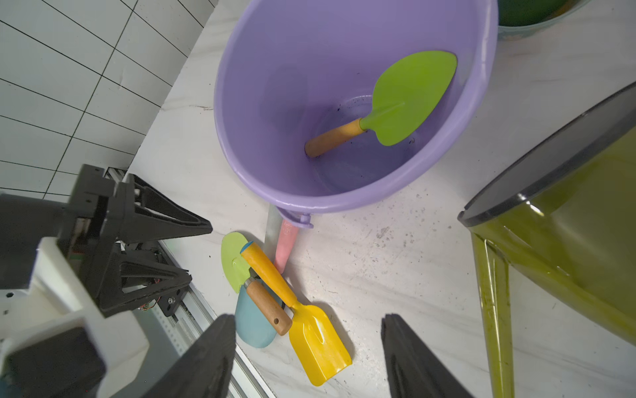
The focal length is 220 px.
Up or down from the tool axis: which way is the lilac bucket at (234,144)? Up.
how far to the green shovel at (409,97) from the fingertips About 8.2 inches.
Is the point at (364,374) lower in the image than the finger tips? Yes.
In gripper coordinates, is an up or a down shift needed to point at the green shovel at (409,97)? Up.
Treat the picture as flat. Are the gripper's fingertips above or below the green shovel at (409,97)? Below.
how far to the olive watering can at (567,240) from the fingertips About 8.0 inches.
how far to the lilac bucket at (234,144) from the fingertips About 6.0 inches.
